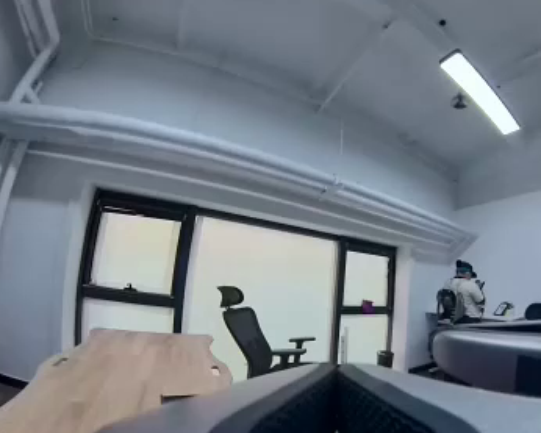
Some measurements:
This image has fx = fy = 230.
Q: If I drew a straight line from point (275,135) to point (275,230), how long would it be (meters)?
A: 0.955 meters
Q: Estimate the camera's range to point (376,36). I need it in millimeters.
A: 1623 millimeters
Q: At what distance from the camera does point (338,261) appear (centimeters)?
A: 261.3 centimeters
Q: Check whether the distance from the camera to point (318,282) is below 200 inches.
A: yes
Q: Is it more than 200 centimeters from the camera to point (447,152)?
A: yes
